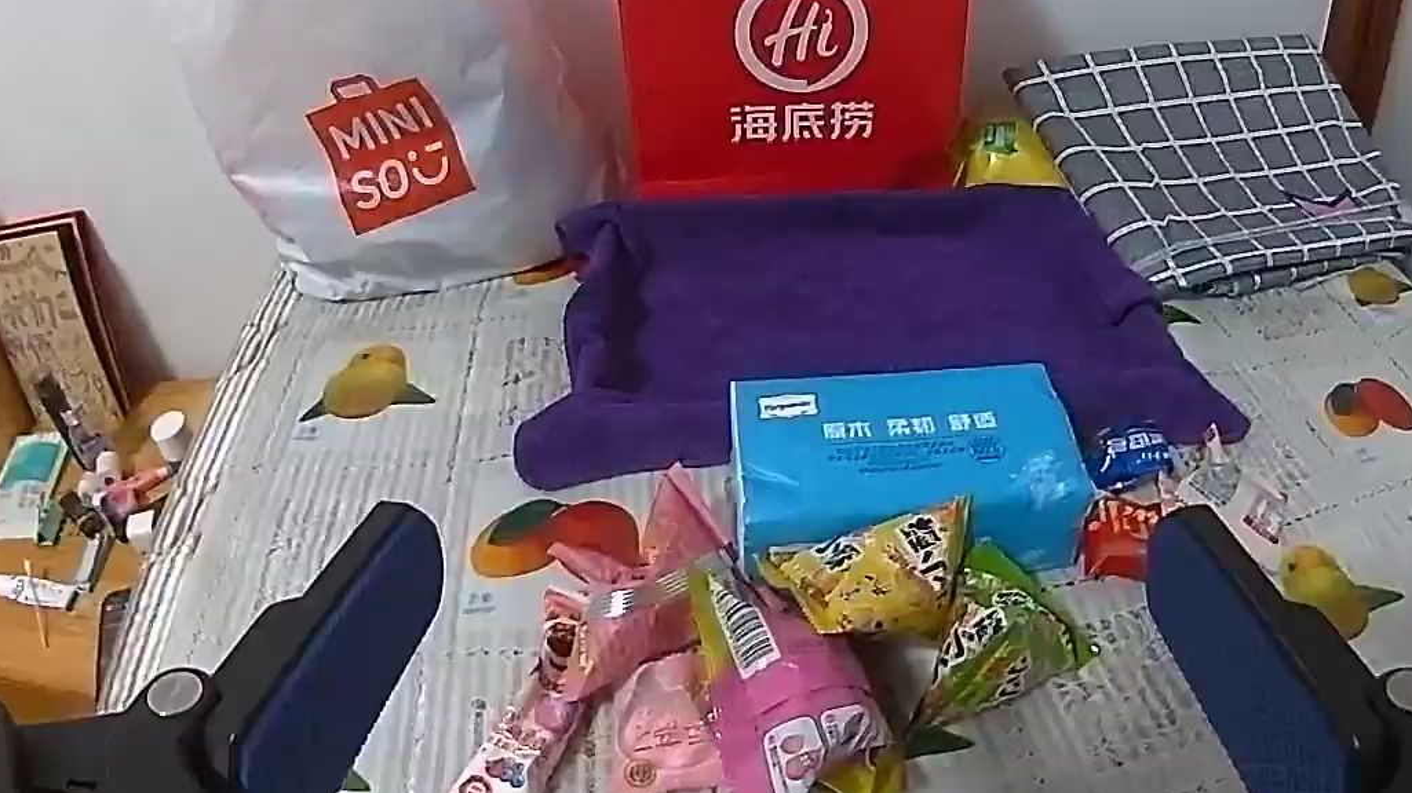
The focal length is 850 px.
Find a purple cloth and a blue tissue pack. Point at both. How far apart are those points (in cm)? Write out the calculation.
Purple cloth: pixel (699, 298), depth ≈ 54.1 cm
Blue tissue pack: pixel (828, 453), depth ≈ 35.5 cm
Difference in the image plane ≈ 9.7 cm
Depth difference = 54.1 - 35.5 = 18.6 cm
Distance = √(difference in the image plane² + depth difference²) = √(9.7² + 18.6²) = 21.0 cm
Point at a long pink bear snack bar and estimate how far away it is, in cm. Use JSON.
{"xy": [500, 789], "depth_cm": 26.0}
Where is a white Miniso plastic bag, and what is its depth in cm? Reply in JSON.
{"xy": [378, 86], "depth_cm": 45.0}
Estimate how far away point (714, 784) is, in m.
0.266
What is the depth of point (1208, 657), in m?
0.086
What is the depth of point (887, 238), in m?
0.590
